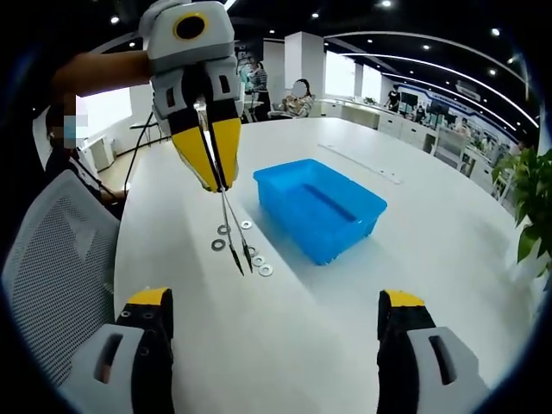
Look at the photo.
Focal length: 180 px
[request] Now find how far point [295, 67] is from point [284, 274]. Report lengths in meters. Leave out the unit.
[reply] 4.516
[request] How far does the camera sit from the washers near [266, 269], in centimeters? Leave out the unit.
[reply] 19.9
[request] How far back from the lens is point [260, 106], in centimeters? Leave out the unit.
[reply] 222.9
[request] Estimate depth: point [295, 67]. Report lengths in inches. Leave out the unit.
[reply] 126.4
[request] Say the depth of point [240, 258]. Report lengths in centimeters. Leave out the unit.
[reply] 21.1
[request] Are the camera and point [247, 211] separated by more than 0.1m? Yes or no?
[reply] Yes.
